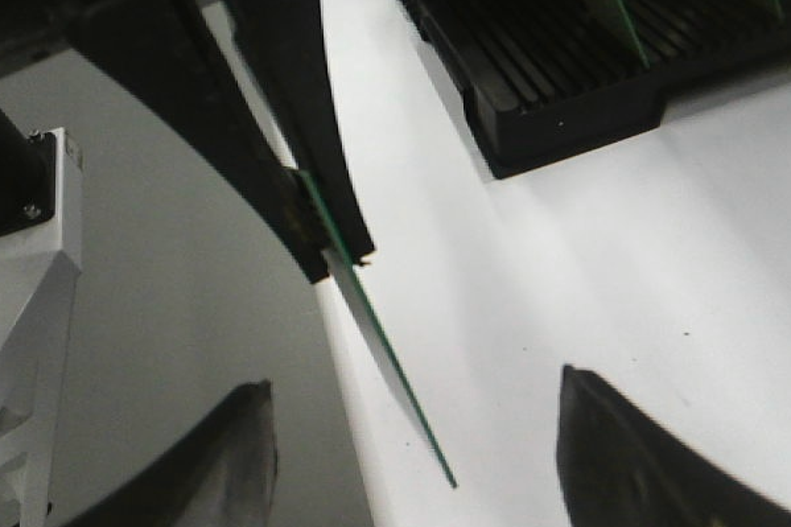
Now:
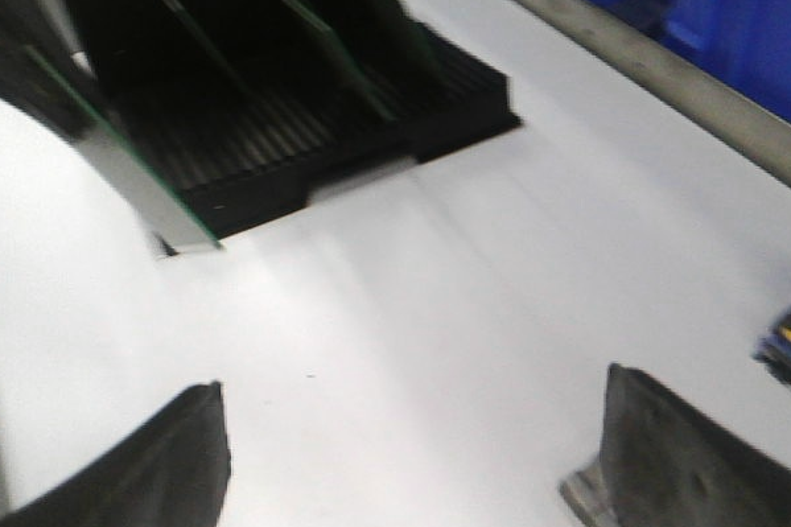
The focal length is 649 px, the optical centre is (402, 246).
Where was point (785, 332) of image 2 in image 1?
out of view
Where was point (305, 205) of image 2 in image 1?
[659, 124]
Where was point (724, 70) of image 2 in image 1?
out of view
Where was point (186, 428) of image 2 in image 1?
on the gripper
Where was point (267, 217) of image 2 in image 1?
[610, 138]
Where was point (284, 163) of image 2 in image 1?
[636, 73]
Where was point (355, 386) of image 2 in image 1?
[749, 353]
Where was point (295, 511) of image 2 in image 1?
hidden
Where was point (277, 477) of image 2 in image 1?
hidden
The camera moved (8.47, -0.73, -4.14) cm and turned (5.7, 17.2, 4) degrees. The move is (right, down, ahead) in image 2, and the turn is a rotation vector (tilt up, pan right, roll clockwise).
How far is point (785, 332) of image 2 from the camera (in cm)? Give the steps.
Match in image 1: out of view, so can't triangulate
Depth ~ 32.2 cm
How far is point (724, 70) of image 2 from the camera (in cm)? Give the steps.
Match in image 1: out of view, so can't triangulate
Depth ~ 46.3 cm
